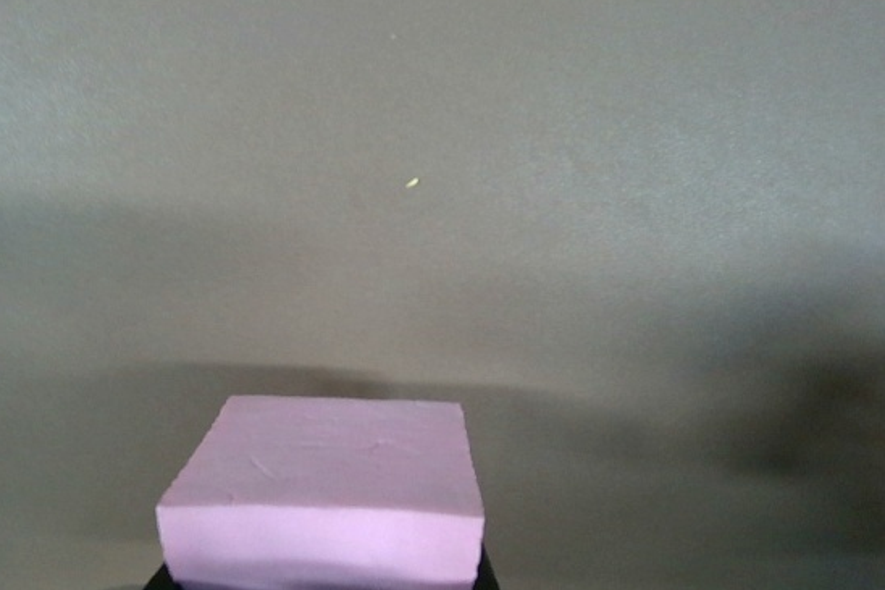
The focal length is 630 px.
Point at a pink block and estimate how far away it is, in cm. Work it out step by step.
Pixel: (320, 521)
Opposite edges: (165, 557), (478, 557)
Size in the image = 478 - 165 = 313 px
Physical size ≈ 6.3 cm
Depth = focal length × physical size / size in the image = 630 × 6.3 / 313 = 12.7 cm
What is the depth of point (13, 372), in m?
0.224
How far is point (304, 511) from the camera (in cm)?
12.0
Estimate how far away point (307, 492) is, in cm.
12.6
